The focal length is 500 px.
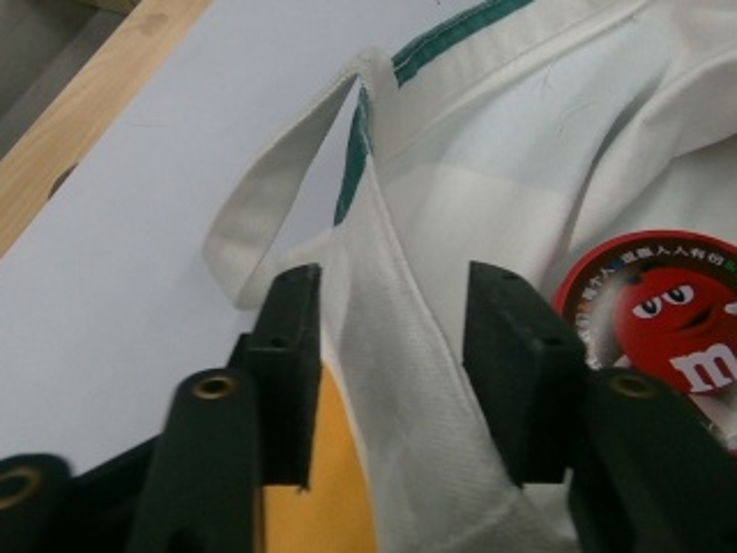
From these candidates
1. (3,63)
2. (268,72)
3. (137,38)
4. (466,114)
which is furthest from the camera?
(3,63)

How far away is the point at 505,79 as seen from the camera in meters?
0.223

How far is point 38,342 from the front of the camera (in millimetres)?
258

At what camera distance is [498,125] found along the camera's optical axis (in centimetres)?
21.8

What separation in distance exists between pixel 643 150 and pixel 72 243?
0.292 m

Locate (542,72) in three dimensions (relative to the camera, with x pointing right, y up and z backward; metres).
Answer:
(0.076, 0.090, -0.223)

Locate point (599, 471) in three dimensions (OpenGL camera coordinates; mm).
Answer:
(29, -25, -65)

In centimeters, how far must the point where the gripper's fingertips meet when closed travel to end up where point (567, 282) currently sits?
6.5

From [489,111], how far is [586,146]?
4.4cm

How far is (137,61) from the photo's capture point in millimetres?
369

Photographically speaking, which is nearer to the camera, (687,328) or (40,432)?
(687,328)

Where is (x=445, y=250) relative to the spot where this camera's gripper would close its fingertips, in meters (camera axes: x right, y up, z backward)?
(0.027, 0.018, -0.089)

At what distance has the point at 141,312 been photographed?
0.834 ft

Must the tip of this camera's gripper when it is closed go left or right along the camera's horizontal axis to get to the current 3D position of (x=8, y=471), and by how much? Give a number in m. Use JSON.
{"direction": "left", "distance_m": 0.046}

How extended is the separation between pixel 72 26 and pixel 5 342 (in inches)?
59.51

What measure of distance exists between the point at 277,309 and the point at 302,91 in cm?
24.2

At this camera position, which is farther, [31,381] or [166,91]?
[166,91]

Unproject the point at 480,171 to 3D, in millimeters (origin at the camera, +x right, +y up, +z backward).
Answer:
(47, 44, -213)

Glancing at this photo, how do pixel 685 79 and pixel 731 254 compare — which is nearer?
pixel 731 254

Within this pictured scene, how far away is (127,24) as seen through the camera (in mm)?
390

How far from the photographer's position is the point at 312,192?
0.261 metres

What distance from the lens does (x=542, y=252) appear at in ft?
0.626

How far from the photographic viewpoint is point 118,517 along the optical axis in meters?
0.063

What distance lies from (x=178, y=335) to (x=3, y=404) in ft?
0.327

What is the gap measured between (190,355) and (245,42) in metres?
0.212

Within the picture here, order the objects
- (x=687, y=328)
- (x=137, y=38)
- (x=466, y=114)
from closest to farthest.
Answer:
(x=687, y=328) → (x=466, y=114) → (x=137, y=38)

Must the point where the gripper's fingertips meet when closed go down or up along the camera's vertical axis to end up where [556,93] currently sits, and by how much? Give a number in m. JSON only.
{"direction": "up", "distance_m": 0.086}
